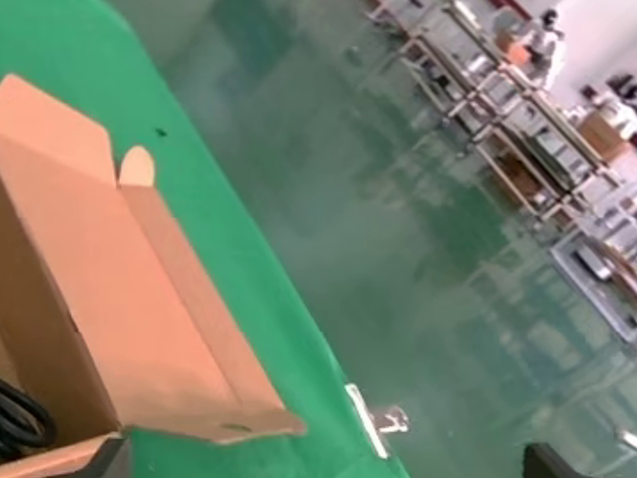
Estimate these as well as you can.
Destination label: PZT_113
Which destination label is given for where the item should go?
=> PZT_113
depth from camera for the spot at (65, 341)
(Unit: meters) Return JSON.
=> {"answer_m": 0.40}
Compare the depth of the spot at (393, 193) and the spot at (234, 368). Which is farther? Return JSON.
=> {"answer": "spot at (393, 193)"}
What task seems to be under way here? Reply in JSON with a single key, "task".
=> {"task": "packing or unpacking a cardboard box"}
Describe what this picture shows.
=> An open brown cardboard box with something black and cable-like inside sits on a green-covered table, with a shiny green floor and cluttered metal racks or carts in the blurry background.
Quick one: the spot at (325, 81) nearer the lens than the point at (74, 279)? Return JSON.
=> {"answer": false}
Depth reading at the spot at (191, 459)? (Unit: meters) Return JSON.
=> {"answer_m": 0.47}
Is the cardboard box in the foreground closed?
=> No, its lid is open.
